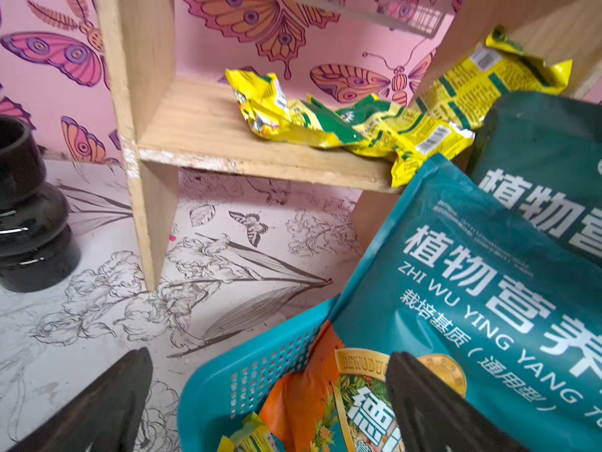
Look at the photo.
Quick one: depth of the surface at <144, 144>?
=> 20 cm
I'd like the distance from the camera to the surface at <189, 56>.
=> 42 cm
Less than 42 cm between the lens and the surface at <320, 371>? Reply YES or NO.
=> YES
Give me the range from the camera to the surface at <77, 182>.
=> 42 cm
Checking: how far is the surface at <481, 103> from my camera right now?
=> 29 cm
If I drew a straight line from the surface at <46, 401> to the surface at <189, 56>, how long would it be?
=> 49 cm
